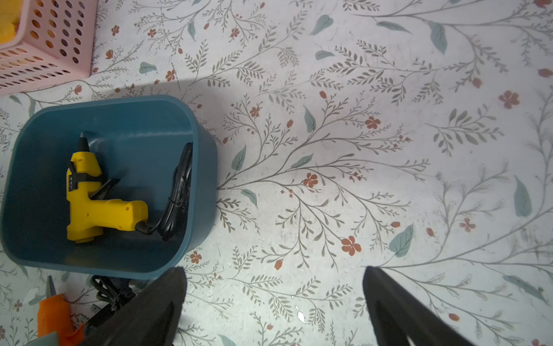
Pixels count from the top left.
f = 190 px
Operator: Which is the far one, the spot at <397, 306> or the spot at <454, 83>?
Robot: the spot at <454, 83>
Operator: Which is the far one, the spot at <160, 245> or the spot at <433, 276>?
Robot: the spot at <160, 245>
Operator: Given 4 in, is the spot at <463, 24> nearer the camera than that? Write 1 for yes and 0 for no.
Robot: 0
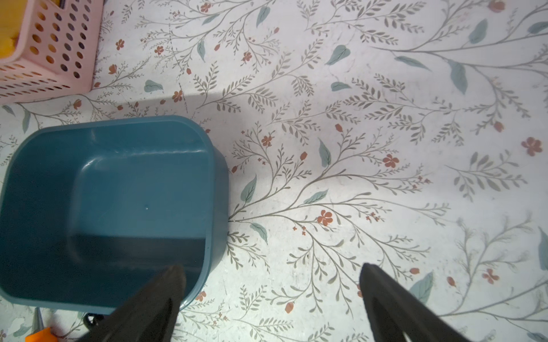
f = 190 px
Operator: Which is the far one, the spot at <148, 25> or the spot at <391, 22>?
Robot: the spot at <148, 25>
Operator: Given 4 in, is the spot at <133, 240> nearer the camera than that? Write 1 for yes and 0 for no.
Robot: 0
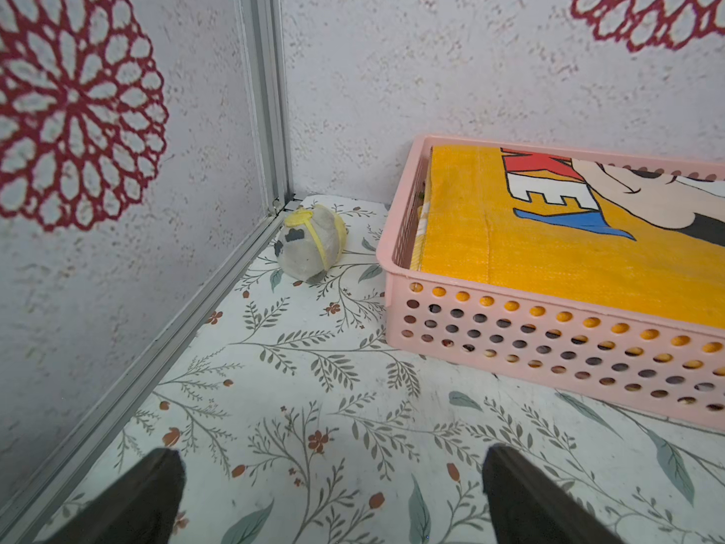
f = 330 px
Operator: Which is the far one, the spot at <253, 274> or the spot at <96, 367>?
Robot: the spot at <253, 274>
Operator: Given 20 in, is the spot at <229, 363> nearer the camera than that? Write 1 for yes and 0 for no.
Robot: 1
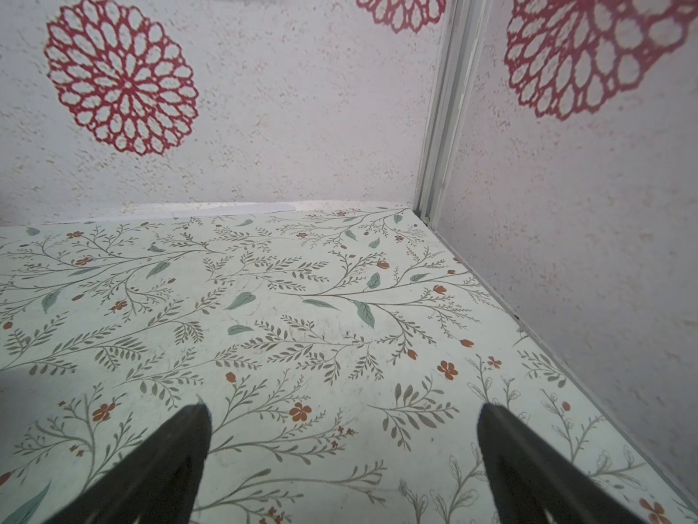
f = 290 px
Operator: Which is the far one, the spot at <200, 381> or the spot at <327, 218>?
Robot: the spot at <327, 218>
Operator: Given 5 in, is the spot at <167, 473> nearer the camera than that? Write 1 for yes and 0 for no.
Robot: 1
